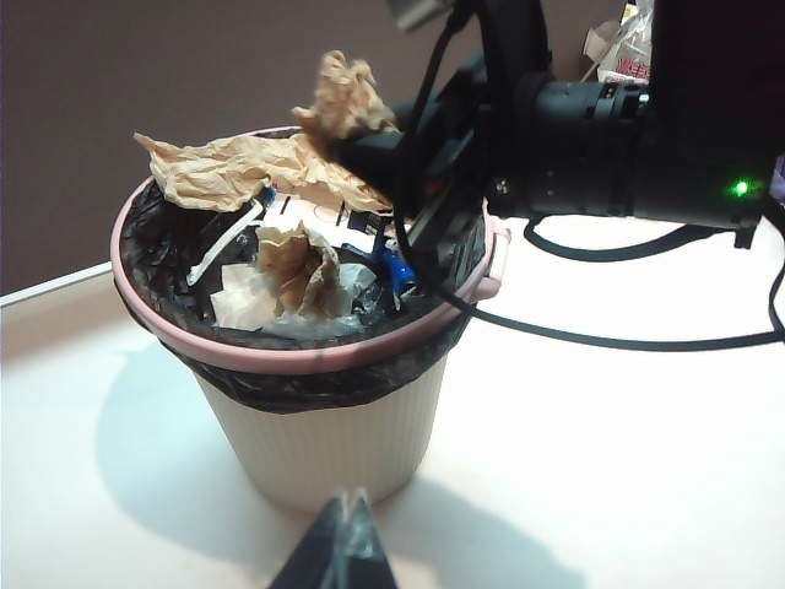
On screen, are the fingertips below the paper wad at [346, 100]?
Yes.

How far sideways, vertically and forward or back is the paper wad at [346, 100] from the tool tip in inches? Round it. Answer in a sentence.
1 in to the left, 1 in up and 9 in forward to get there.

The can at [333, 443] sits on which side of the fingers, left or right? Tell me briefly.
Looks like left.

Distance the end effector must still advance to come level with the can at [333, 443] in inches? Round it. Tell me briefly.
Approx. 9 in.

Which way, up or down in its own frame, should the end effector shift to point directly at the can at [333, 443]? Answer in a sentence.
To aim directly at the can at [333, 443], the end effector must shift, in its own frame, down.

